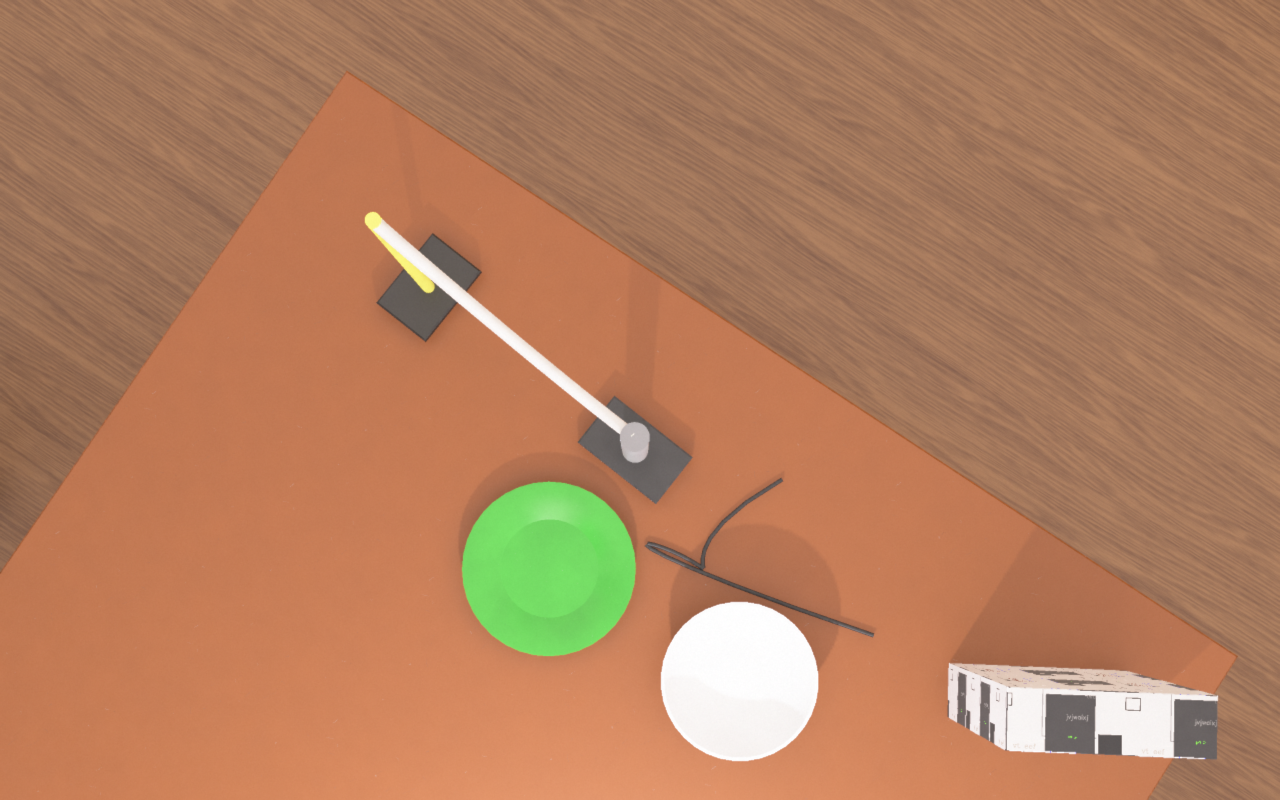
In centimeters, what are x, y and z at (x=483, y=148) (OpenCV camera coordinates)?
(-25.8, -41.4, 279.4)

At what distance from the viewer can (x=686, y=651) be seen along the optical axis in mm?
1809

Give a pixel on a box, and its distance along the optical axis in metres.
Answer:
(1082, 711), 1.533 metres

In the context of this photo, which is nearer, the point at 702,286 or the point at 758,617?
the point at 758,617

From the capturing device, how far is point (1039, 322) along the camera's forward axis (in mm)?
2772

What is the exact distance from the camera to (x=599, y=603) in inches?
71.66

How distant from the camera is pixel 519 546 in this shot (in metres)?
1.831

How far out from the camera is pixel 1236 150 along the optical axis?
9.170 ft

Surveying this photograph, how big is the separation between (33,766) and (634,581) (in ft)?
2.207

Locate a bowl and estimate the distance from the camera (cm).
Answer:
(739, 681), 181.9 cm

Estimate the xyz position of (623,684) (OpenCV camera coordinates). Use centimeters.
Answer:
(-1.8, 30.6, 182.3)

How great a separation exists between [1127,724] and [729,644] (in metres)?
0.451

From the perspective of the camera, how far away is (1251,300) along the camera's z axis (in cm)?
277.5

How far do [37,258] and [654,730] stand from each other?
1.506 metres

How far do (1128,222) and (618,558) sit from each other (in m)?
1.350

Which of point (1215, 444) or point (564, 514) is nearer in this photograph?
point (564, 514)

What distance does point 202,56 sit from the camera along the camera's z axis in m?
2.806

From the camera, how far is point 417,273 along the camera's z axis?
5.637 feet
